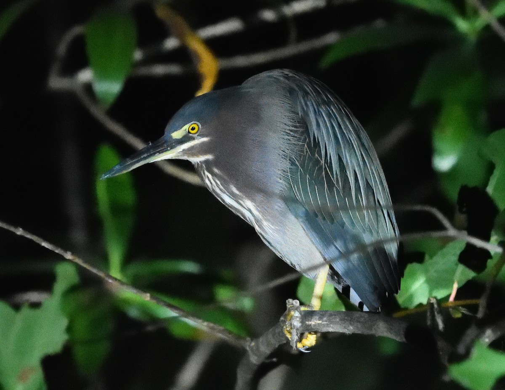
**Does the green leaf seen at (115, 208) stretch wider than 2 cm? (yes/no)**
Yes

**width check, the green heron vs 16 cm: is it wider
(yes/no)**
No

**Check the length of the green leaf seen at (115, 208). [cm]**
11.1 cm

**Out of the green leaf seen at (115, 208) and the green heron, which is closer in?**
The green heron

